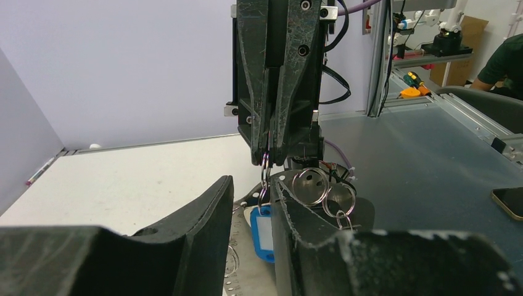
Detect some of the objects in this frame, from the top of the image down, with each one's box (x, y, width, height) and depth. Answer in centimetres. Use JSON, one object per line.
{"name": "cardboard box", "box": [430, 15, 58, 71], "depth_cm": 215.5}
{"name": "smartphone", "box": [492, 187, 31, 34], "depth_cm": 50.1}

